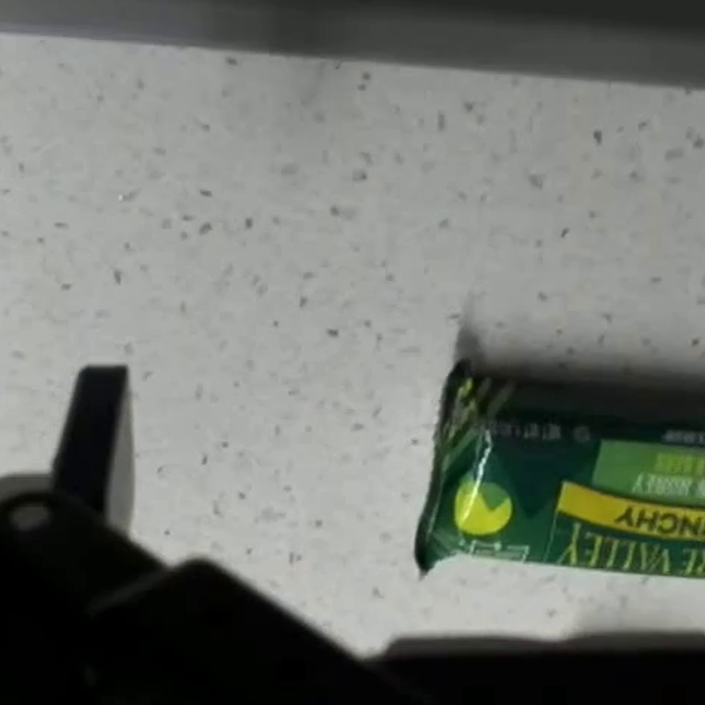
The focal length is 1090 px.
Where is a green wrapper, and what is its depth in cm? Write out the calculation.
Position in the image: (570, 484)
Edges: (598, 569), (604, 390)
Size in the image = √((604 - 598)² + (569 - 390)²) = 179 px
Actual size ≈ 4.2 cm
Distance = focal length · actual size / size in the image = 1090 · 4.2 / 179 = 25.6 cm
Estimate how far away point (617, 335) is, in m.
0.262
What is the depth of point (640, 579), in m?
0.290
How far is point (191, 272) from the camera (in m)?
0.253
